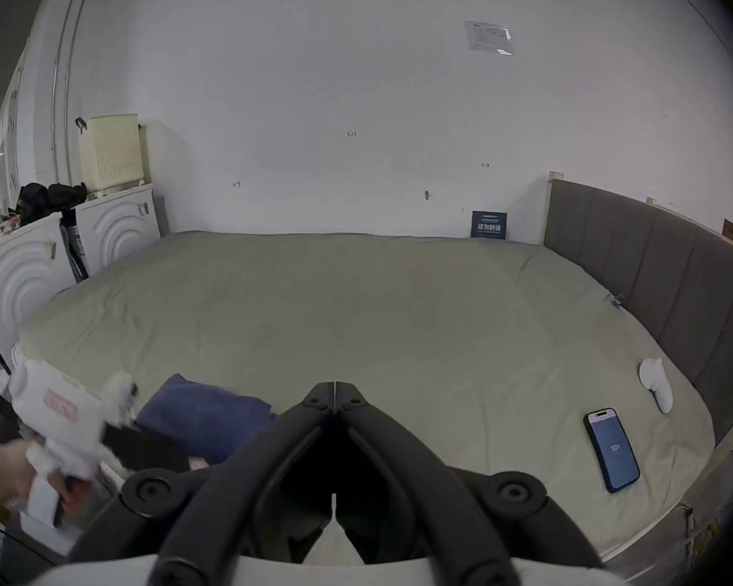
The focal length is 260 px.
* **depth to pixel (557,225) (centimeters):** 90
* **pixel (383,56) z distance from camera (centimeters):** 84
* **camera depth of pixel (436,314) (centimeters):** 59
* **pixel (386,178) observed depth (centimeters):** 112
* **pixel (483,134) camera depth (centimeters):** 96
